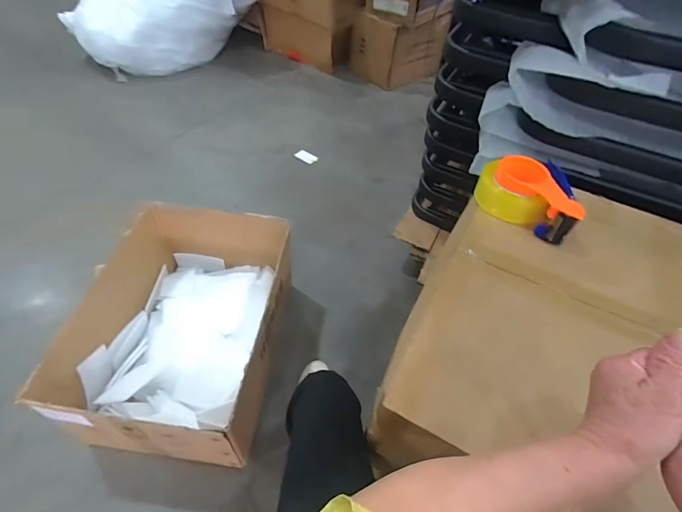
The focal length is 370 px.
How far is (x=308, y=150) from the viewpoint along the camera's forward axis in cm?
164.9

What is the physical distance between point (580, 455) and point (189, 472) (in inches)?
31.71

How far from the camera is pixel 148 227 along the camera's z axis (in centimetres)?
95.4

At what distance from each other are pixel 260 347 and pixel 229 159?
3.961ft

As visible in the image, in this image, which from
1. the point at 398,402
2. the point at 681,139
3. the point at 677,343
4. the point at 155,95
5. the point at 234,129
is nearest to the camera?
the point at 677,343

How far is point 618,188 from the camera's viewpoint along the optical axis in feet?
2.341

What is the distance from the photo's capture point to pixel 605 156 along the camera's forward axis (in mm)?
684

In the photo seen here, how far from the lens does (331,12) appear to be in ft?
6.613

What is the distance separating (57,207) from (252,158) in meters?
0.859

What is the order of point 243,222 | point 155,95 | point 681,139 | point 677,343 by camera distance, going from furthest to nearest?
1. point 155,95
2. point 243,222
3. point 681,139
4. point 677,343

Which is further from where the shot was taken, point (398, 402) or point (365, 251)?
point (365, 251)

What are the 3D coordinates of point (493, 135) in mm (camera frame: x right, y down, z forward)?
(344, -273, 843)

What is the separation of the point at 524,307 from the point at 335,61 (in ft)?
6.933

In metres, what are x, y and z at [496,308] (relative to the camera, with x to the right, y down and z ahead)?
(0.197, 0.066, 0.470)

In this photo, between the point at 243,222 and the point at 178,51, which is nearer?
the point at 243,222

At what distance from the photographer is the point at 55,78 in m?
2.079

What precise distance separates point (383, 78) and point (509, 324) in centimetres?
203.6

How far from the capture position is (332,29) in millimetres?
2072

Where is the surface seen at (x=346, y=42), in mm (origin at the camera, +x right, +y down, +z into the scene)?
(32, -1227, 2139)

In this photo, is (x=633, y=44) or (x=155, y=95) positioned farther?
(x=155, y=95)

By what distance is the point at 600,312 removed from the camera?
0.487m

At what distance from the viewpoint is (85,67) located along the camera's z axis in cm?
213.2

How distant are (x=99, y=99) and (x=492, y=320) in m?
2.346
